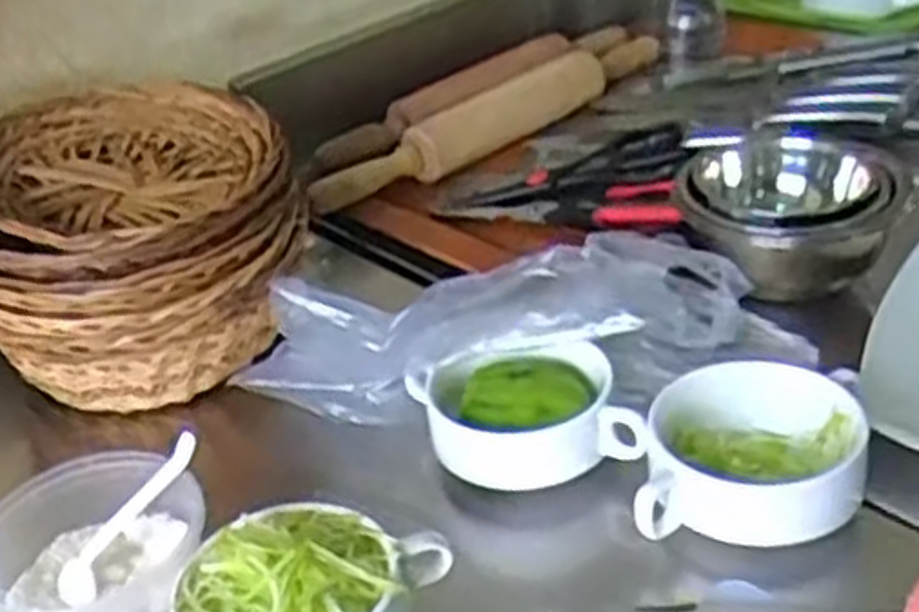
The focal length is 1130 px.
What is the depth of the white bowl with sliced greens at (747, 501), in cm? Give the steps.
Edges: (645, 452), (868, 452)
True size ≈ 11.1 cm
Size in pixels = 868 - 645 = 223 px
Distance = focal length * true size / size in pixels = 1130 * 11.1 / 223 = 56.2 cm
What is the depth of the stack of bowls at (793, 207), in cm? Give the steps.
Edges: (673, 201), (910, 201)
True size ≈ 15.6 cm
Size in pixels = 910 - 673 = 237 px
Distance = focal length * true size / size in pixels = 1130 * 15.6 / 237 = 74.4 cm
